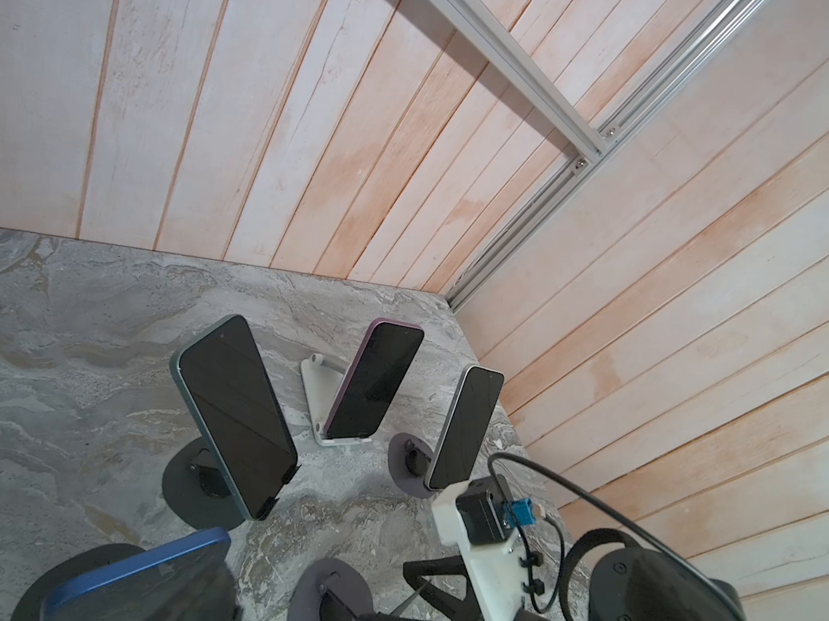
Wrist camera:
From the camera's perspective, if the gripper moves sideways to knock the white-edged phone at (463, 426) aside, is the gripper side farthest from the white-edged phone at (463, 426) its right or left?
Left.

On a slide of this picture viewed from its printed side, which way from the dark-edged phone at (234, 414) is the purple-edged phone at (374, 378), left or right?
Right.

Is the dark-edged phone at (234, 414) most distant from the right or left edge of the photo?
Right.

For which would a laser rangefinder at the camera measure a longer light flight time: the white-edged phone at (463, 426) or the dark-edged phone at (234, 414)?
The white-edged phone.

